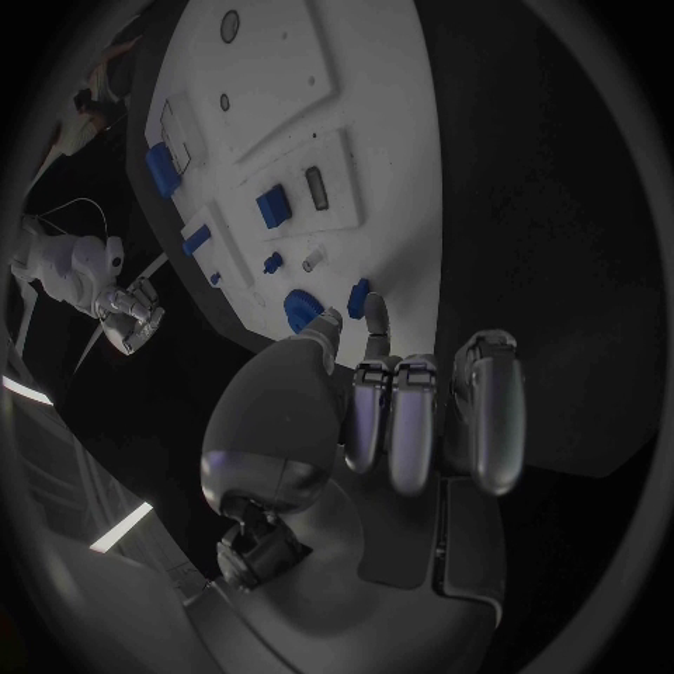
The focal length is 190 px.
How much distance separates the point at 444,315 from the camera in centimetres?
14.4

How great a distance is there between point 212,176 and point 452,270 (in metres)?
0.249

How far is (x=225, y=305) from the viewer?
0.422m

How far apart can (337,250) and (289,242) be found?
54 millimetres

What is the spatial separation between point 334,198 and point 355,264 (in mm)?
49

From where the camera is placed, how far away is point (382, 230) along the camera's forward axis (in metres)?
0.120

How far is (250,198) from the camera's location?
0.145m

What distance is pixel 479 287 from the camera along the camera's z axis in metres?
0.111

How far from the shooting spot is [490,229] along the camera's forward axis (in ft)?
0.280

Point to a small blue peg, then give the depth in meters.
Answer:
[358,295], 0.147 meters

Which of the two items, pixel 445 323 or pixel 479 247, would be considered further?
pixel 445 323

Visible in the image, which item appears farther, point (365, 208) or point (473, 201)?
point (365, 208)

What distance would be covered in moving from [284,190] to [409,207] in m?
0.091

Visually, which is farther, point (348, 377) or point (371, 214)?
point (348, 377)

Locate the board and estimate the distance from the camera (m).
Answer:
(381, 127), 0.078 m

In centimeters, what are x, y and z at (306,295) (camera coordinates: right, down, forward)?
(-3.7, -3.8, 20.8)

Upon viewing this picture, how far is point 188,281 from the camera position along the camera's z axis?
1.616 ft

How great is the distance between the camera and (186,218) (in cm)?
24.1

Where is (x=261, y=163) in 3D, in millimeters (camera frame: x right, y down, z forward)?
(-65, -116, 125)
